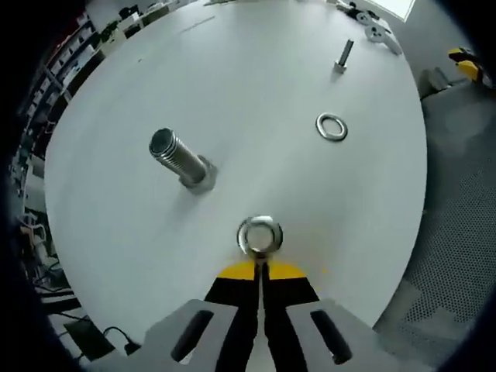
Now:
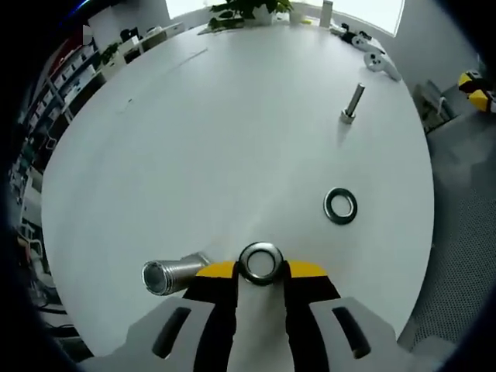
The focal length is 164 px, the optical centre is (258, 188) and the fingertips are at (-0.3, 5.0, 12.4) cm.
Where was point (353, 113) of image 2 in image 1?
[345, 64]
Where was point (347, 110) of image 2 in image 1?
[340, 61]
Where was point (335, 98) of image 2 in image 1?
[332, 55]
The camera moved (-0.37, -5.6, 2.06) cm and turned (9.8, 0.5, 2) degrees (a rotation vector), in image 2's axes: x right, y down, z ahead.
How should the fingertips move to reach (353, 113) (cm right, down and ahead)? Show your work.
Same point in image 1: (345, 64)
Lens distortion: too large to triangulate
Estimated depth ≈ 17.0 cm
Right of the camera ≈ 12.1 cm
Down from the camera ≈ -9.7 cm
Offset = (right, down, depth) − fingertips = (12.1, -9.7, 17.0) − (-0.3, 5.0, 12.4) = (12.4, -14.7, 4.6) cm
Is that point where the fingertips would close? no
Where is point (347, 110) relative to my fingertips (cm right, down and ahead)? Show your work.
Same point in image 1: (340, 61)
Lens distortion: too large to triangulate
Estimated depth ≈ 16.9 cm
Right of the camera ≈ 11.3 cm
Down from the camera ≈ -9.9 cm
Offset = (right, down, depth) − fingertips = (11.3, -9.9, 16.9) − (-0.3, 5.0, 12.4) = (11.6, -14.9, 4.5) cm
Is that point where the fingertips would close? no
